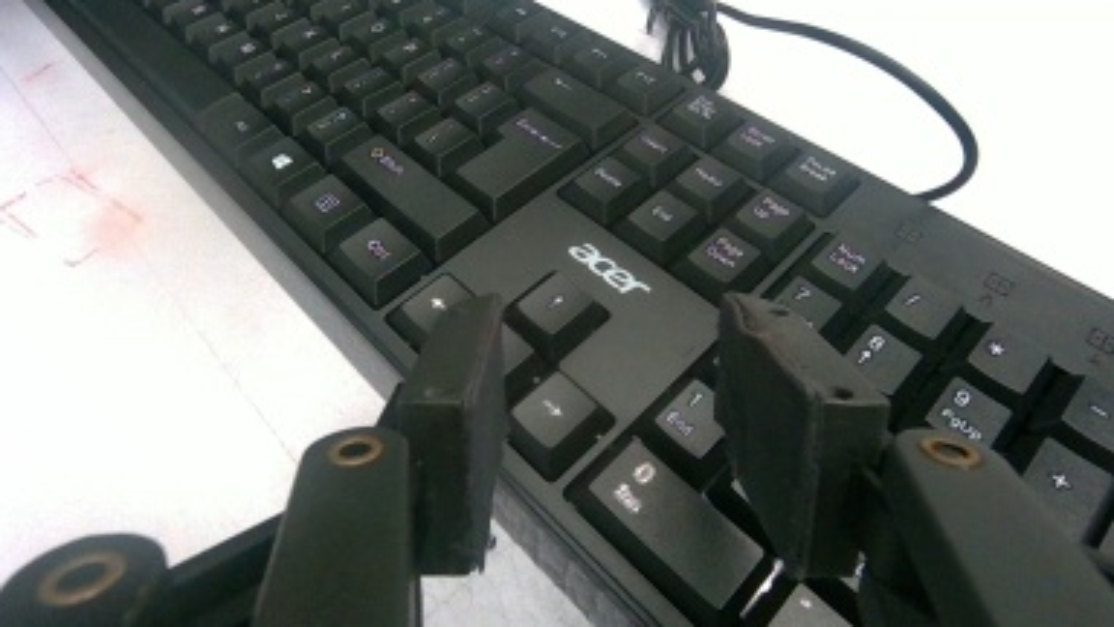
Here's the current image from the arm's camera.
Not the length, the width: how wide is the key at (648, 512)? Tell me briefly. The breadth of the key at (648, 512) is about 17 mm.
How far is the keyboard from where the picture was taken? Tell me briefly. The estimated depth of the keyboard from the camera is 177 mm.
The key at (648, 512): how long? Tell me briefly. At its longest, the key at (648, 512) measures roughly 33 mm.
